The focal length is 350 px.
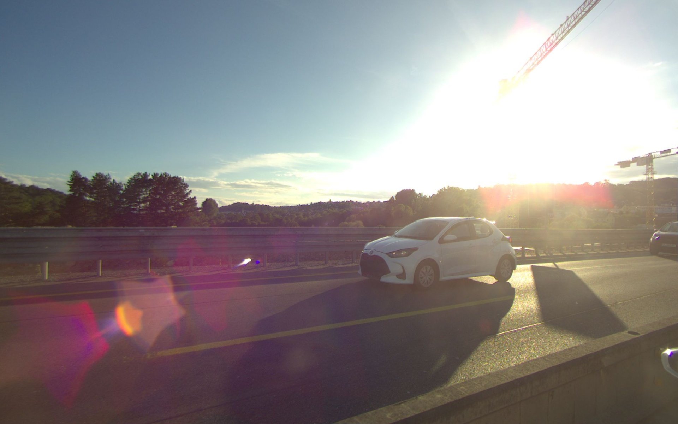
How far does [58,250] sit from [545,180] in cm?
1902

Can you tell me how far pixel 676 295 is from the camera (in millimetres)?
6872

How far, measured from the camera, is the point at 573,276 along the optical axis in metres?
8.82

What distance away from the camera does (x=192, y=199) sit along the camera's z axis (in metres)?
79.7

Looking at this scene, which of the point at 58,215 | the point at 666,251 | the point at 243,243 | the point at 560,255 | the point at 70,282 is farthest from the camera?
the point at 58,215

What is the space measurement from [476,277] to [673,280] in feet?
16.2

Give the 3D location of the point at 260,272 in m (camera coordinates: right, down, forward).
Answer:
(-1.99, 1.37, 8.48)

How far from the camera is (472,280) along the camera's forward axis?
7982mm

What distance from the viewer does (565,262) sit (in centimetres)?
1127

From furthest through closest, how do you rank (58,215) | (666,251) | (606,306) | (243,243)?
(58,215) > (666,251) > (243,243) > (606,306)

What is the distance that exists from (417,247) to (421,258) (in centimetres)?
28

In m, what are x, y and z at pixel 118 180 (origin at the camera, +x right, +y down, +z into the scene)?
(-49.83, -7.43, 77.71)

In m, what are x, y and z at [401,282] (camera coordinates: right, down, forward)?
(1.30, 1.41, 7.50)

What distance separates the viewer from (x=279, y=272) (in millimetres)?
8501

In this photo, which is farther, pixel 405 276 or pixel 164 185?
pixel 164 185

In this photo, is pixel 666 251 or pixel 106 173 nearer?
pixel 666 251

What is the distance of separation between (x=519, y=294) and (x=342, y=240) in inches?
225

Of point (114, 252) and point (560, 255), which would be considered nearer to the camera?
point (114, 252)

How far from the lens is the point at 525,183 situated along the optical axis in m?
17.7

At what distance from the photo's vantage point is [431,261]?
285 inches

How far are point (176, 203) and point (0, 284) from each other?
7699 cm

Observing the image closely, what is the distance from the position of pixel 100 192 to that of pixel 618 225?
8862 centimetres

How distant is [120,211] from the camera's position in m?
74.9
